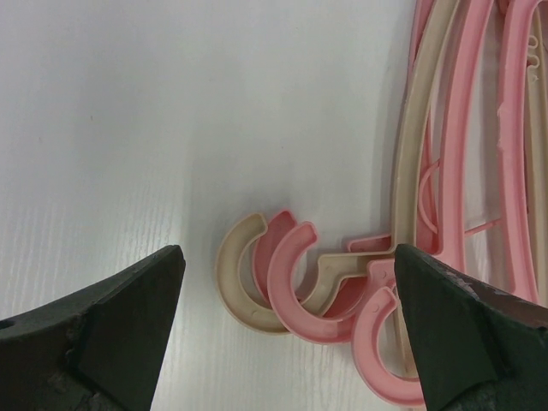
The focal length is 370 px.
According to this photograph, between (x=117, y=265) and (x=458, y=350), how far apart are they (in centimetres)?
19.9

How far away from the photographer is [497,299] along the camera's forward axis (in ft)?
0.28

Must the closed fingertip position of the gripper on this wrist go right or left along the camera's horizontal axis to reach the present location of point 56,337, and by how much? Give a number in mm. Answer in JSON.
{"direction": "left", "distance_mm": 47}

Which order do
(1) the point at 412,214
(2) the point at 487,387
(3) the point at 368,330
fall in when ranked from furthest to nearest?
(1) the point at 412,214, (3) the point at 368,330, (2) the point at 487,387

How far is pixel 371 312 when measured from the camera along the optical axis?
219 millimetres

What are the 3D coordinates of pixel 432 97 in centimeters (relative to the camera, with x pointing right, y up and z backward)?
(11.2, 7.7, -25.5)

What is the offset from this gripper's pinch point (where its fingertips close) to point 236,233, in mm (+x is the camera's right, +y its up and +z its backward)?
(-29, 2, -85)

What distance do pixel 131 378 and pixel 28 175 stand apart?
0.579ft

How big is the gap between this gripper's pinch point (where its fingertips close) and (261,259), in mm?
89

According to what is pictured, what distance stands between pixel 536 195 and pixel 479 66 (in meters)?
0.10

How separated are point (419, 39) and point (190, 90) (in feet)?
0.55

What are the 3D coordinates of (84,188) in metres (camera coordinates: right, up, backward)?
(-0.115, 0.010, -0.230)

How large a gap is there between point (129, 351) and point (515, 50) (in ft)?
0.94

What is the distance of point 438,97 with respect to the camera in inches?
10.12

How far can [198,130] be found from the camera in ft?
0.79

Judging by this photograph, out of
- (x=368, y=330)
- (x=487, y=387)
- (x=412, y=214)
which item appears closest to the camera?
(x=487, y=387)

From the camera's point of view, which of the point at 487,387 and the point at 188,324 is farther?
the point at 188,324

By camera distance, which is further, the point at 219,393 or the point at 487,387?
the point at 219,393

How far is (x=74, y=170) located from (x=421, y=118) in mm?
227

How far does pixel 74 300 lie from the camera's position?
9.3cm

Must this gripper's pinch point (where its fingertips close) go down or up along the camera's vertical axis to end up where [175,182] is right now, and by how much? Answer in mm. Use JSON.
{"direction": "up", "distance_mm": 33}

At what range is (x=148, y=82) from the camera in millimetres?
239

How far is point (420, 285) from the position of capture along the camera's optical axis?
0.12 meters

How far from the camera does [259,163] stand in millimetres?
245

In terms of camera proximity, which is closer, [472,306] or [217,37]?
[472,306]

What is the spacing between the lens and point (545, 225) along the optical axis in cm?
24.5

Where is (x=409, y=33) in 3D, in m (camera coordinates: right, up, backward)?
(0.099, 0.126, -0.265)
